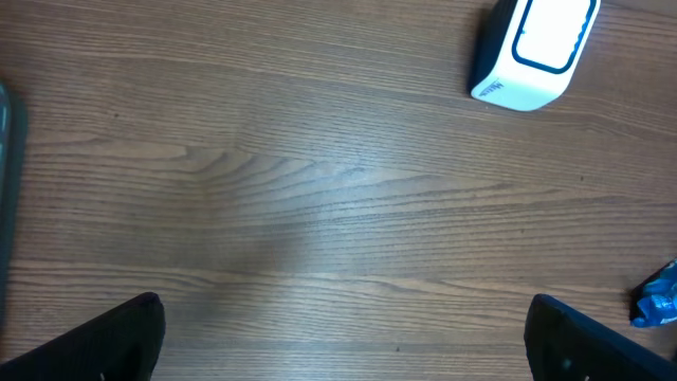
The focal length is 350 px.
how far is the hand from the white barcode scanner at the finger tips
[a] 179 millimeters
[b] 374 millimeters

[b] 374 millimeters

